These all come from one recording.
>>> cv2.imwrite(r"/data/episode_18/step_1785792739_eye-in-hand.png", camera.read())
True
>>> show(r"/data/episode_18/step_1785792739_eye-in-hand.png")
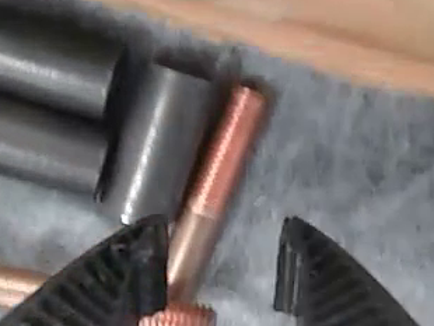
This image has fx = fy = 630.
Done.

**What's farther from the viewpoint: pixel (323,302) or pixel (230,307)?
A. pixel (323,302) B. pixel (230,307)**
B

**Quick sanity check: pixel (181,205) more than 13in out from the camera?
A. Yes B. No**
B

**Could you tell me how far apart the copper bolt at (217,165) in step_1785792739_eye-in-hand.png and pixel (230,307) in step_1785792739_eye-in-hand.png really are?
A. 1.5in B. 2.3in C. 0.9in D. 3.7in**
A

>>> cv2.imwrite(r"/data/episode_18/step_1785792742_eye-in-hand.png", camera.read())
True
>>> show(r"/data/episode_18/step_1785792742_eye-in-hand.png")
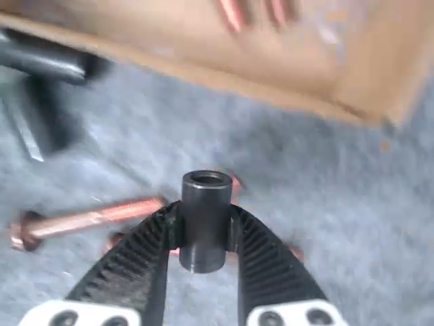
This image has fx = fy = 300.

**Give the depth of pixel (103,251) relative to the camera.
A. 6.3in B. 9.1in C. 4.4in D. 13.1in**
A

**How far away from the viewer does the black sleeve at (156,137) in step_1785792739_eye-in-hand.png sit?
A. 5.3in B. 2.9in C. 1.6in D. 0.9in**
A

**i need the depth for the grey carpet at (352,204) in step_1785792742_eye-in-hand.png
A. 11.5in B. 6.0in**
B

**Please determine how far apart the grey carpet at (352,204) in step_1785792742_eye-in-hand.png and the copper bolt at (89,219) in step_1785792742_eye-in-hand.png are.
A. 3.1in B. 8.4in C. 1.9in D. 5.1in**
D

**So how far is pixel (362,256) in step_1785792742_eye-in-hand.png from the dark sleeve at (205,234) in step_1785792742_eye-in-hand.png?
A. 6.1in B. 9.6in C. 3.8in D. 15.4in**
C

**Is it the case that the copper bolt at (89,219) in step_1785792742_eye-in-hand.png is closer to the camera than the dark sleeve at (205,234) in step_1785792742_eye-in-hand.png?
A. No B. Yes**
A

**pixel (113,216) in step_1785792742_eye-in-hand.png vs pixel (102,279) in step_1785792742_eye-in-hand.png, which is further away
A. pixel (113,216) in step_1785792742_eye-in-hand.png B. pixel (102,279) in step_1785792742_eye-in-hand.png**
A

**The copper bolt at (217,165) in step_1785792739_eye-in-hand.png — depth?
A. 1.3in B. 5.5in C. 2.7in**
B

